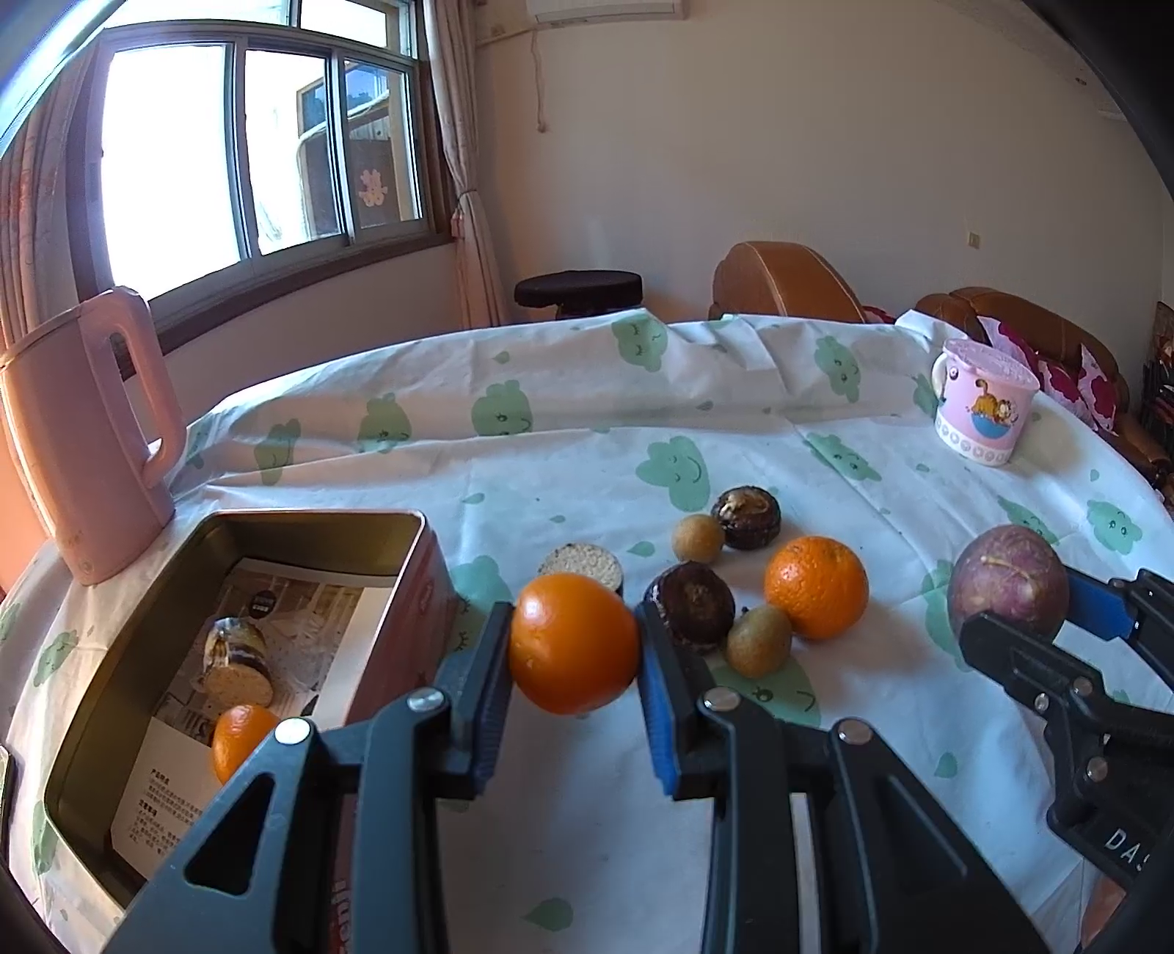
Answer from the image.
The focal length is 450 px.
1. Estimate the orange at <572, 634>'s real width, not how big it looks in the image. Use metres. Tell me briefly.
The span of the orange at <572, 634> from edge to edge is 0.030 metres.
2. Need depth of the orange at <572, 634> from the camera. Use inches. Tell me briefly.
Measured from the camera, the orange at <572, 634> is 3.9 inches away.
